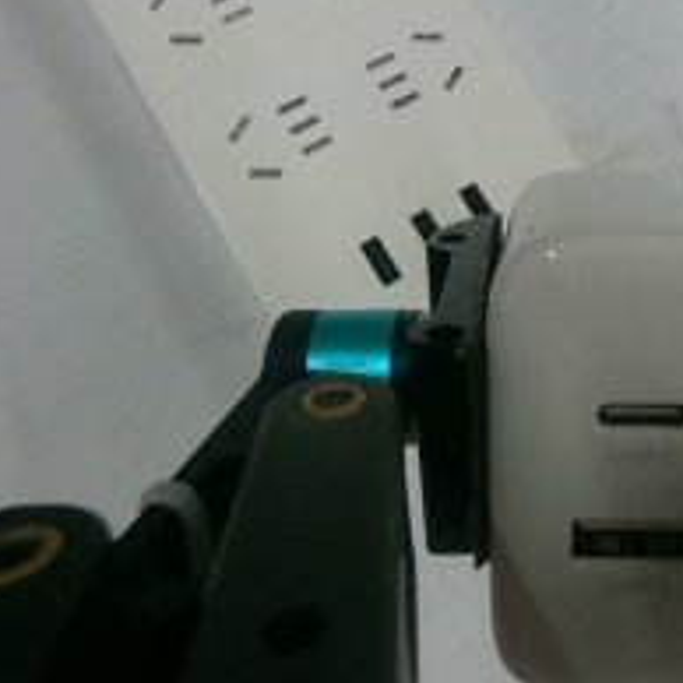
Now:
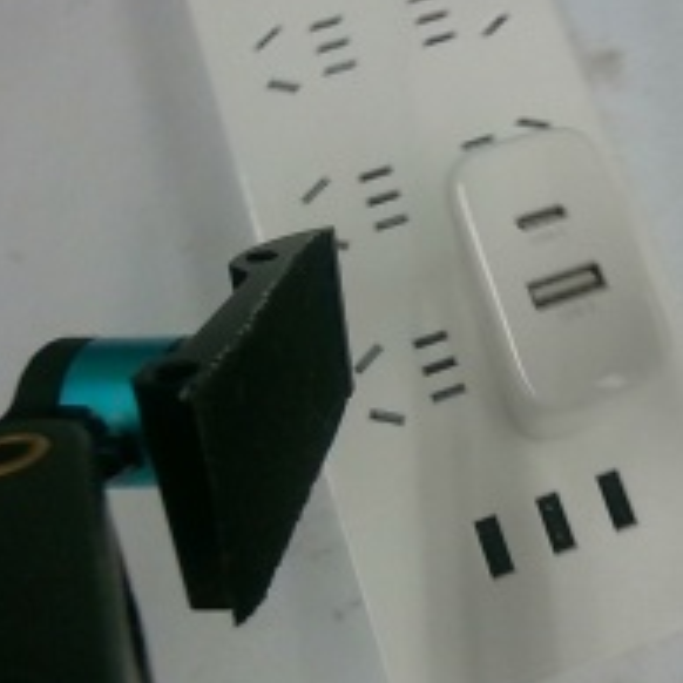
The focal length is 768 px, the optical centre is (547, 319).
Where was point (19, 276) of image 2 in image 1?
out of view
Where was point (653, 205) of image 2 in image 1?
out of view
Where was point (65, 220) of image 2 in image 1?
out of view
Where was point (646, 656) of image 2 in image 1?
hidden
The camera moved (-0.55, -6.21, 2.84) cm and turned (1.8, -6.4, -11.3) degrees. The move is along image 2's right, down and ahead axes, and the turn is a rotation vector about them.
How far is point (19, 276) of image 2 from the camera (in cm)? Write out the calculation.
Same point in image 1: out of view, so can't triangulate
Depth by eye ≈ 20.0 cm
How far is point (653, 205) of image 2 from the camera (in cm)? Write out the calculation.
Same point in image 1: out of view, so can't triangulate
Depth by eye ≈ 21.5 cm
